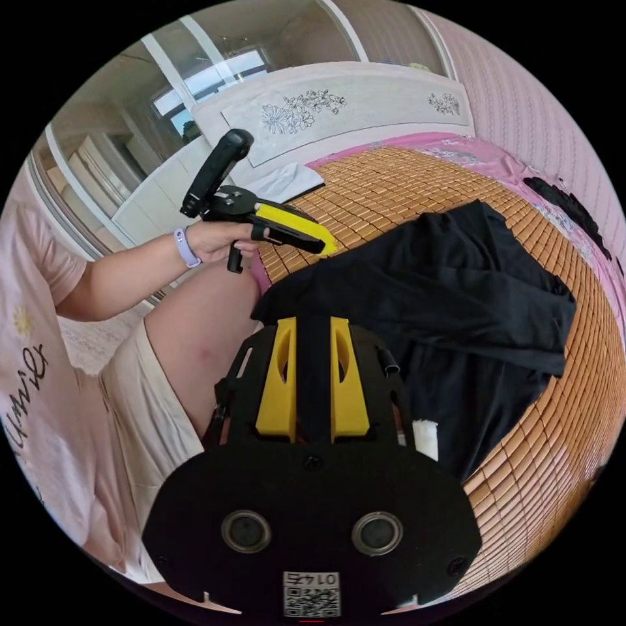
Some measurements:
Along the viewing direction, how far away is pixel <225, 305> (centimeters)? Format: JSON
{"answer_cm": 33.9}
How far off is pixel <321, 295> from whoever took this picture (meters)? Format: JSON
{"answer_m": 0.314}
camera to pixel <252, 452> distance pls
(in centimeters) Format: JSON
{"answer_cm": 4.6}
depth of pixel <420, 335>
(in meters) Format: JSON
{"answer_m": 0.232}
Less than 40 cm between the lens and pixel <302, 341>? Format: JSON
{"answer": true}
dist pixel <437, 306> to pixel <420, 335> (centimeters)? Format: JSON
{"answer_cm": 5.5}
